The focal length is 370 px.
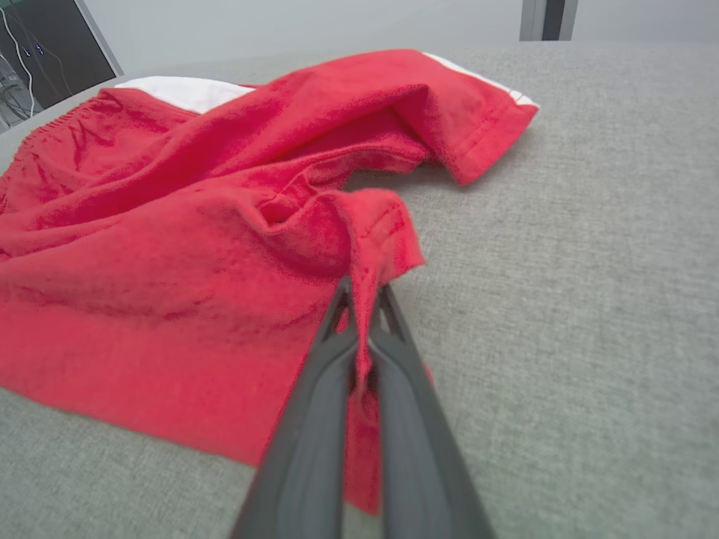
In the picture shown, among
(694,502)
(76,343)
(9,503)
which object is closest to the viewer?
(694,502)

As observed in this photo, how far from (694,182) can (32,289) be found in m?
0.286

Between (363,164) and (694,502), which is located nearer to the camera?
(694,502)

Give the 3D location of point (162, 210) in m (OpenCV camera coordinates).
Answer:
(-0.078, -0.023, 0.148)

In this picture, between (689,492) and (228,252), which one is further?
(228,252)

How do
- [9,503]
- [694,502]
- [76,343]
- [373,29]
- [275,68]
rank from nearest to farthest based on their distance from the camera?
[694,502] → [9,503] → [76,343] → [275,68] → [373,29]

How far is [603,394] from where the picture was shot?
0.320ft

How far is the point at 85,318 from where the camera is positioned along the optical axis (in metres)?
0.156

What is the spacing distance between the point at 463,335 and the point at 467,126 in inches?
3.93

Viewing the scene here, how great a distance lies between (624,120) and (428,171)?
104 millimetres

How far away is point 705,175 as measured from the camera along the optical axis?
0.144 m

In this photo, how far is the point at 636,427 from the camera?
0.090 meters

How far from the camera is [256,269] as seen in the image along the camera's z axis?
14.0 centimetres

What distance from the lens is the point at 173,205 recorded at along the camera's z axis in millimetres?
147

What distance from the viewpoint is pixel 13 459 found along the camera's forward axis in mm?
130

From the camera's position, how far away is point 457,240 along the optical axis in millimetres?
146

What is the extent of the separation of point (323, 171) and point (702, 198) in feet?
0.502

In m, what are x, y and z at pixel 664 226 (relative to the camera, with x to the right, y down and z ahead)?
(0.113, -0.016, 0.131)

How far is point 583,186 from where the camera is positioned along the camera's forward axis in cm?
15.3

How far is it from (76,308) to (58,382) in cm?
3.2

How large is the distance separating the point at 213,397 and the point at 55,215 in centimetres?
13.8

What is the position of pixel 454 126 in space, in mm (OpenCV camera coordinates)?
(41, -62, 162)
